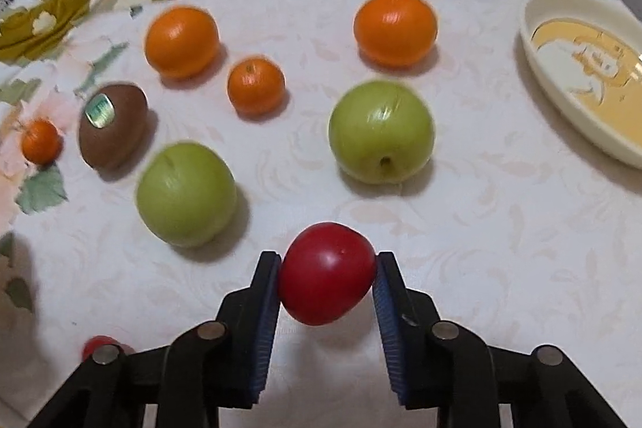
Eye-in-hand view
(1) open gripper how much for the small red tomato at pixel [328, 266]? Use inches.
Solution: It's about 1.1 in across.
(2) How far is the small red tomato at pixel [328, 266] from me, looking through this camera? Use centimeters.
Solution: Maybe 10.3 cm.
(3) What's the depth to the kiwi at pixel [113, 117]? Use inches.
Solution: The kiwi at pixel [113, 117] sits about 7.6 in away.
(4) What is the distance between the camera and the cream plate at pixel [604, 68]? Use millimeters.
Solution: That's 225 mm.
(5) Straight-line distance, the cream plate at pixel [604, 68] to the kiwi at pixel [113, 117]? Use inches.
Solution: About 14.9 in.
